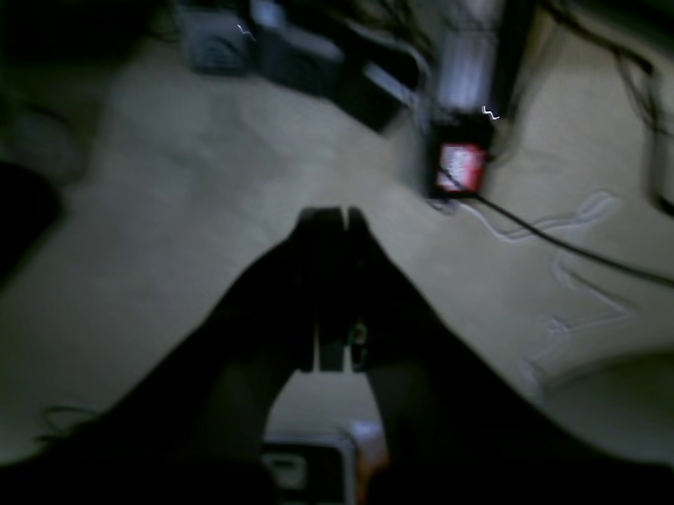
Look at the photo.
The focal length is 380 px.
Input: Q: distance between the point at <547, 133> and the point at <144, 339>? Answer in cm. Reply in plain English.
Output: roughly 101.4 cm
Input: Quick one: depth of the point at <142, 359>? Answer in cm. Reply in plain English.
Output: Somewhere near 99.7 cm.
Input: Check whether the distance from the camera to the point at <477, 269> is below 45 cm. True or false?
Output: False.
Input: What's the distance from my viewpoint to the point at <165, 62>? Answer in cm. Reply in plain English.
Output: 59.5 cm.
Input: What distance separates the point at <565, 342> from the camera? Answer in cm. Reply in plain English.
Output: It's about 102.5 cm away.
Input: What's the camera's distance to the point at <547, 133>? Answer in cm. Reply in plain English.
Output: 69.9 cm.
